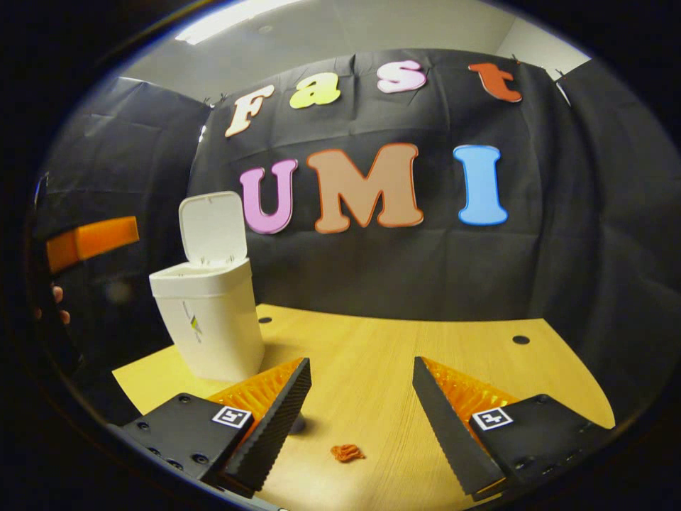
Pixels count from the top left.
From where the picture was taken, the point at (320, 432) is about 0.266 metres away.
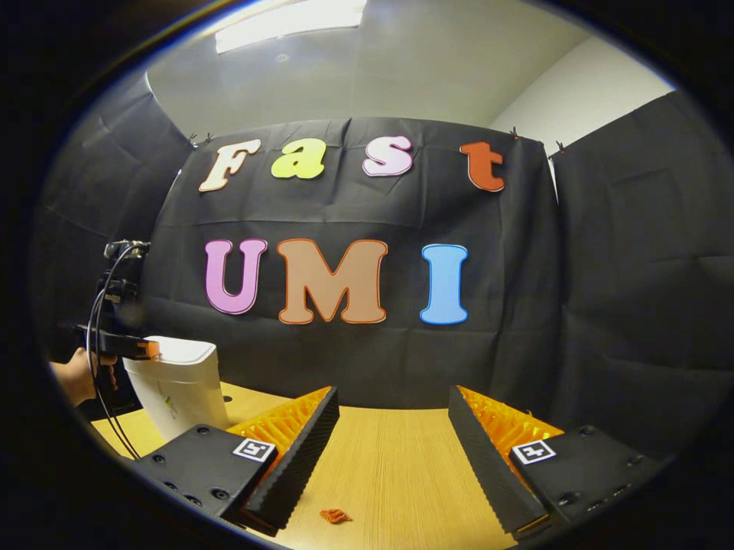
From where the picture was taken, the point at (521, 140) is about 0.826 metres away.
